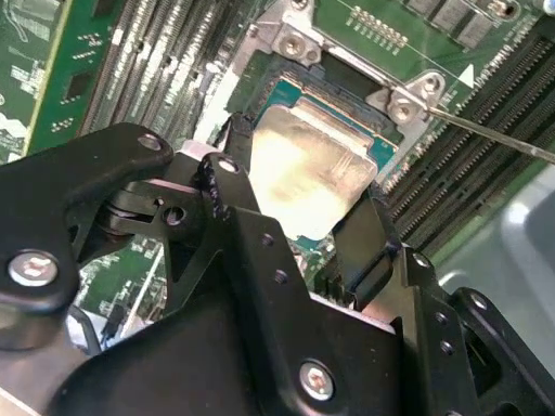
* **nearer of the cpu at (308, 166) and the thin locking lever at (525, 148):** the thin locking lever
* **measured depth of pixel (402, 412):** 74 mm
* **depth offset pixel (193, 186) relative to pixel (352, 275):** -24 mm
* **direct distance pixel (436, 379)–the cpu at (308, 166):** 80 mm
